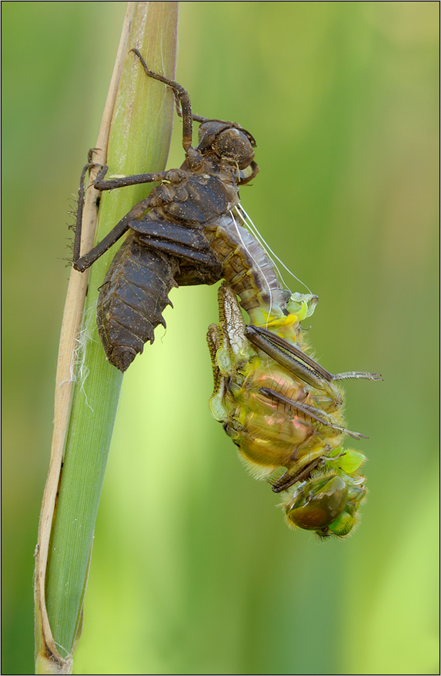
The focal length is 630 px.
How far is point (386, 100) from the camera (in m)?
0.073
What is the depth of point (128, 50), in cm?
4.9
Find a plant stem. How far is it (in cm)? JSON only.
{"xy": [91, 362], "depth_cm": 4.9}
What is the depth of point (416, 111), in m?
0.073
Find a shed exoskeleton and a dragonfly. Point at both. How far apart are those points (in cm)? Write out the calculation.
Shed exoskeleton: at (179, 236), depth ≈ 5.2 cm
Dragonfly: at (288, 416), depth ≈ 5.3 cm
Offset in the image plane ≈ 1.8 cm
Depth offset = 5.3 - 5.2 = 0.1 cm
Straight-line distance = √(offset in the image plane² + depth offset²) = √(1.8² + 0.1²) = 1.8 cm
